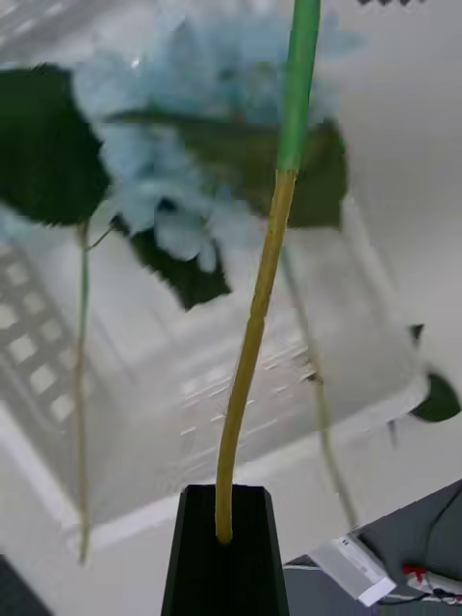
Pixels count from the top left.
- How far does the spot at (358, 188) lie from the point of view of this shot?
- Maybe 31.1 centimetres.
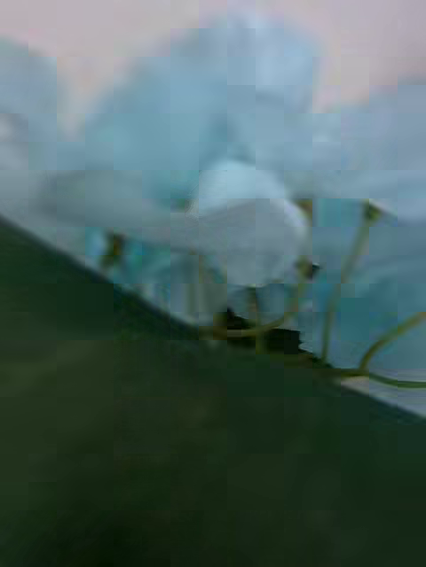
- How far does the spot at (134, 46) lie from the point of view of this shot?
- Maybe 17.2 centimetres.
